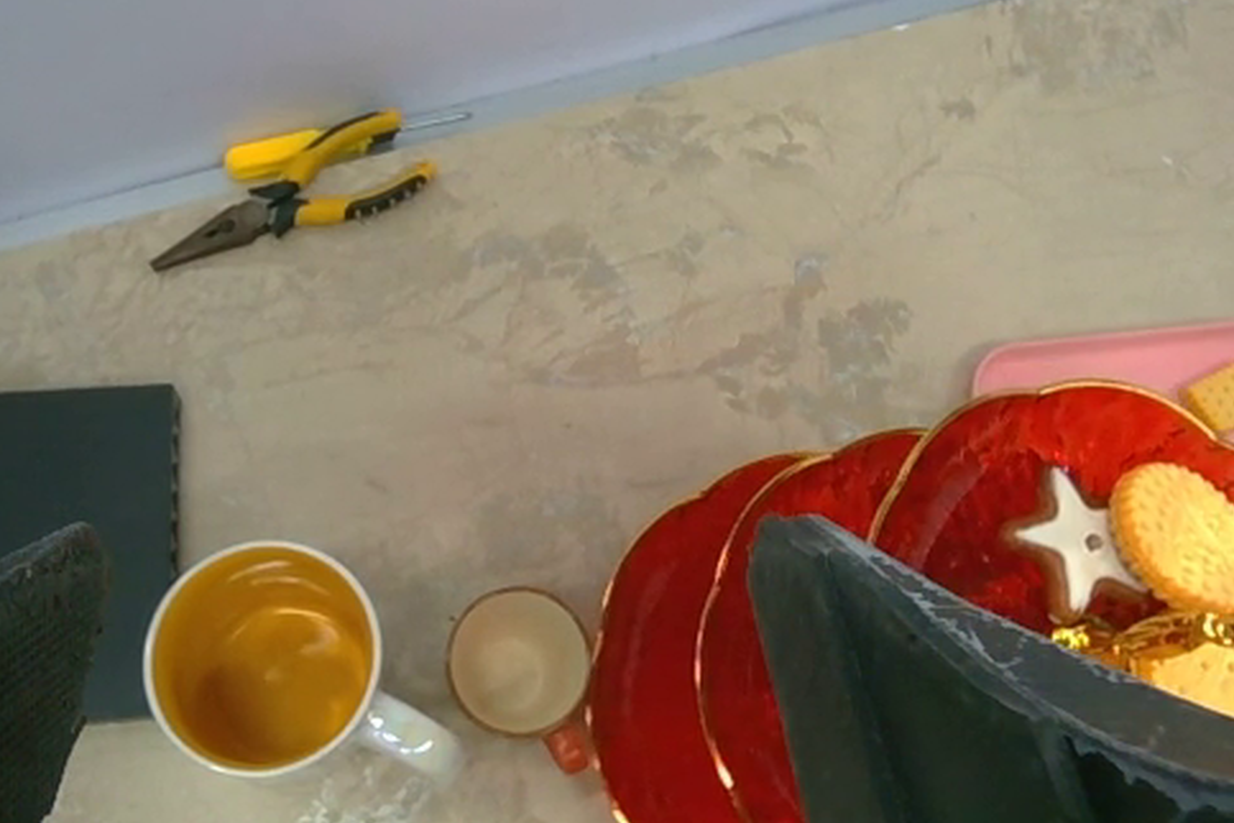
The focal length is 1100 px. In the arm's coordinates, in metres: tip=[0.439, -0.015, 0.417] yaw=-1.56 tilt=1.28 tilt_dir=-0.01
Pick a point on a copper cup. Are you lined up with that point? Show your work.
Copper cup: pixel (519, 660)
Spot straight below the gripper: (416, 762)
Offset right in the image ≈ 0.049 m
Offset up in the image ≈ 0.055 m
Image right, in the arm's axes = (cos(yaw), sin(yaw)) = (cos(-1.56), sin(-1.56)) = (0.011, -1.000)
Image up, in the arm's axes = (-sin(yaw), cos(yaw)) = (1.000, 0.011)
Move = offset right × image right + offset up × image up = 0.049 × (0.011, -1.000) + 0.055 × (1.000, 0.011) = (0.056, -0.048) m
Goal = tip + move = (0.439, -0.015) + (0.056, -0.048) = (0.495, -0.063) m
Distance to move = √(0.056² + (-0.048)²) = 0.074 m
Lined up (within 0.02 m)? 0.074 ≥ 0.02, so no
